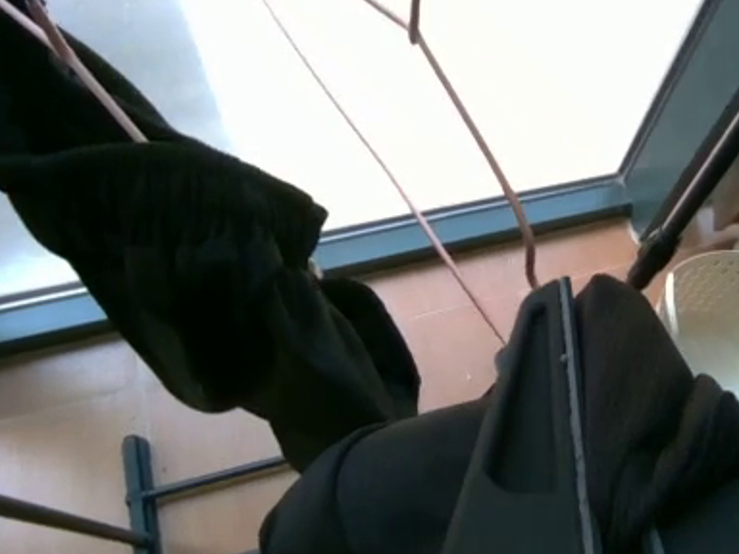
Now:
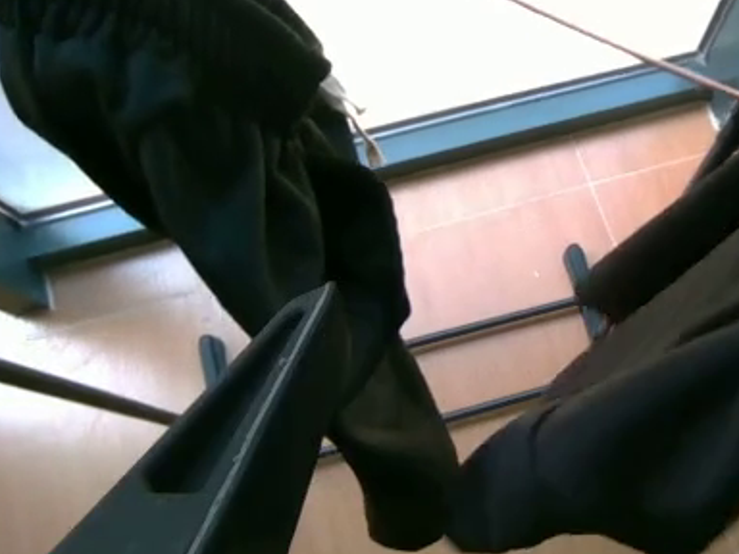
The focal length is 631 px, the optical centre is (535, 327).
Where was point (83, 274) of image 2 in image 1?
[1, 371]
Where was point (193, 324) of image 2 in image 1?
[119, 423]
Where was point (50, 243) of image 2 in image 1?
out of view
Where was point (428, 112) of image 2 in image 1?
[368, 221]
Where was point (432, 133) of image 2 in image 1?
[371, 241]
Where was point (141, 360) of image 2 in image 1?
[57, 462]
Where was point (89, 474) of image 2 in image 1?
out of view
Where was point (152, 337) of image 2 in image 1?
[72, 438]
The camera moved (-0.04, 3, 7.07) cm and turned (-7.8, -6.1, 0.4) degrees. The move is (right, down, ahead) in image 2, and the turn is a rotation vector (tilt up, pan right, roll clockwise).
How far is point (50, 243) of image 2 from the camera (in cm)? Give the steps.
In image 1: out of view, so can't triangulate
Depth by eye ≈ 127.8 cm
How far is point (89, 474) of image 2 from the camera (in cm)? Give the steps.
In image 1: out of view, so can't triangulate
Depth by eye ≈ 117.3 cm
